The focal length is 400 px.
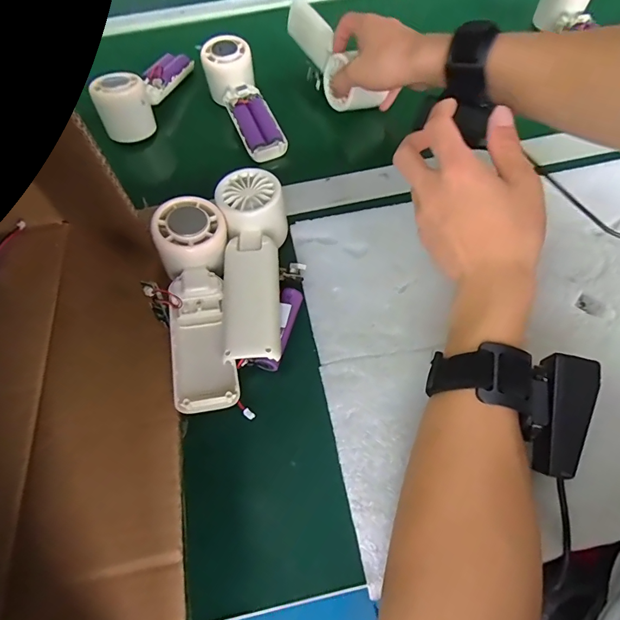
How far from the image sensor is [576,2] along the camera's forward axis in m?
0.50

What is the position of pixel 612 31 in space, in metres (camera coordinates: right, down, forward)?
(0.196, -0.181, 0.262)

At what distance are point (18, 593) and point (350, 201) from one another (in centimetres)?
37.6

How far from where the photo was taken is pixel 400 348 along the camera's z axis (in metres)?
0.30

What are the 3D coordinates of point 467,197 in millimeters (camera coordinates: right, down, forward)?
(98, -70, 251)

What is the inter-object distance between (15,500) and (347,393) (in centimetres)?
23.0

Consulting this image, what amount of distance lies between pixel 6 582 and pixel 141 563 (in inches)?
3.12

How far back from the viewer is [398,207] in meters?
0.36

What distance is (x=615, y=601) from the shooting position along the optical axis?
1.093 ft

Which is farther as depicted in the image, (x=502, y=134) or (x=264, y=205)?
(x=264, y=205)

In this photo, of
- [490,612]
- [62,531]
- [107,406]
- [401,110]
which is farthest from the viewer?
[401,110]

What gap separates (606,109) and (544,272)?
0.390 ft

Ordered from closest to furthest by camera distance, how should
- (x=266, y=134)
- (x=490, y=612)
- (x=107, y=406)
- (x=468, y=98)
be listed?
(x=490, y=612), (x=107, y=406), (x=468, y=98), (x=266, y=134)

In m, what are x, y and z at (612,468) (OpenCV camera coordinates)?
(0.187, 0.098, 0.249)

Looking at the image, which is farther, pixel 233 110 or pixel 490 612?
pixel 233 110

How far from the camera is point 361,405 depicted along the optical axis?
276 mm

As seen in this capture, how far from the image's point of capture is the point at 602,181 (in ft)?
1.21

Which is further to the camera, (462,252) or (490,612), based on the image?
(462,252)

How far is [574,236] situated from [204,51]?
1.401ft

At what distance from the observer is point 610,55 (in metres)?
0.26

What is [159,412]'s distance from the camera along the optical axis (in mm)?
287

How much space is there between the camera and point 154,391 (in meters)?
0.30

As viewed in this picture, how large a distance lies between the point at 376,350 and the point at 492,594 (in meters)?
0.16
